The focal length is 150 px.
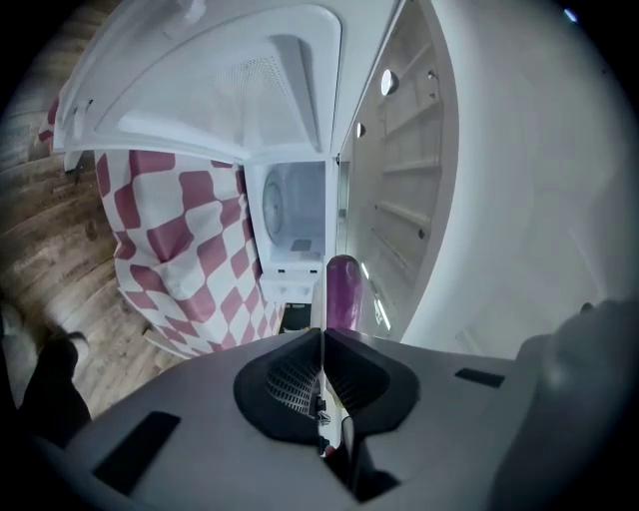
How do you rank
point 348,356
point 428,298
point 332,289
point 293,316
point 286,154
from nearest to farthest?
1. point 348,356
2. point 332,289
3. point 286,154
4. point 293,316
5. point 428,298

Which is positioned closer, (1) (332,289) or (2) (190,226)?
(1) (332,289)

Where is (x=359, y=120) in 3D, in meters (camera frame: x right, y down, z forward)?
(1.471, -4.977, 4.355)

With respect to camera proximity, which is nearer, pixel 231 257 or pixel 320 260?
pixel 231 257

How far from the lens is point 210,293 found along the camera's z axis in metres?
0.255

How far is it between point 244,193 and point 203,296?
28.7cm

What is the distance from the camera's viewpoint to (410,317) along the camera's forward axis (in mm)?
1813

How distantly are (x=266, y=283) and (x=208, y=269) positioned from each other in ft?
0.749

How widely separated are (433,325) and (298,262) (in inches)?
98.23

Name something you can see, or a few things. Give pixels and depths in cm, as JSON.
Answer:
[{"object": "white microwave", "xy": [295, 210], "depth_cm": 62.2}, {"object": "purple eggplant", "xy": [343, 290], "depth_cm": 14.2}]

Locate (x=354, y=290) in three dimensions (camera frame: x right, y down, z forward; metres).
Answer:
(0.034, 0.035, 0.144)

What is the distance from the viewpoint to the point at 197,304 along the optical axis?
0.219 meters

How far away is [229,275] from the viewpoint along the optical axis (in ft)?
1.064

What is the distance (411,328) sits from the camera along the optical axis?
1.884 metres

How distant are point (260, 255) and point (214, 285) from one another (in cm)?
19.9

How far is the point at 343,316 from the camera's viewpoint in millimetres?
143

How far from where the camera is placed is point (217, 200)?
27.2 centimetres

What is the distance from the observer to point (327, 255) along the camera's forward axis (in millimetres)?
448
